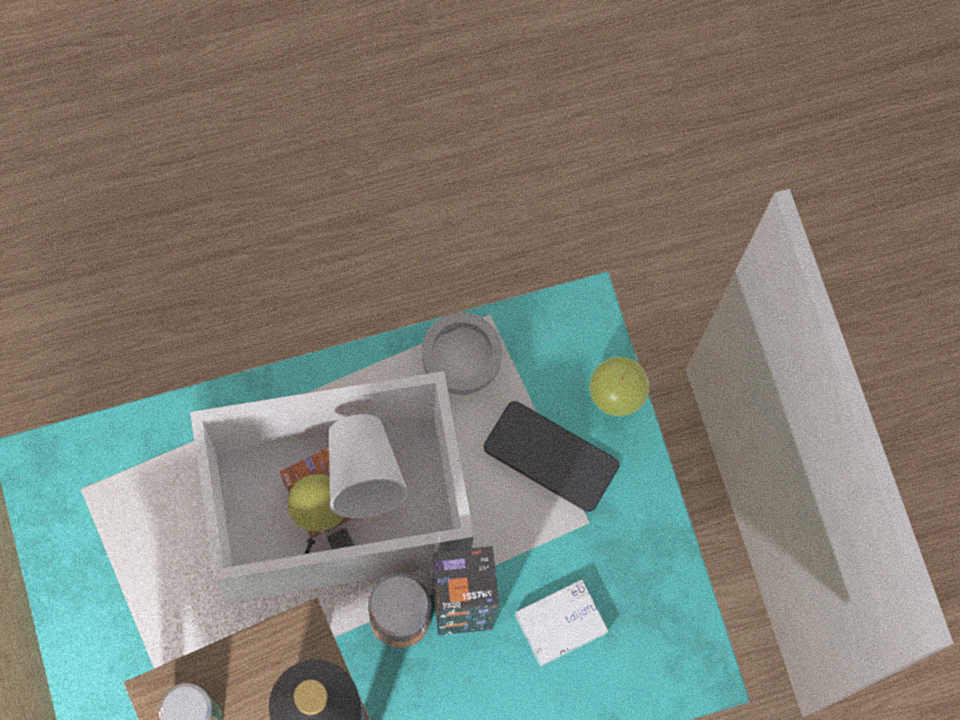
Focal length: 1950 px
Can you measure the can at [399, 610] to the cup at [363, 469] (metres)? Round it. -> 0.2 m.
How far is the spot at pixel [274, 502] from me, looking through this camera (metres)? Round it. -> 2.4 m.
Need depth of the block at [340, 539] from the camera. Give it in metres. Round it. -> 2.4 m.
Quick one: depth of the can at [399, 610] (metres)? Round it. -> 2.3 m.
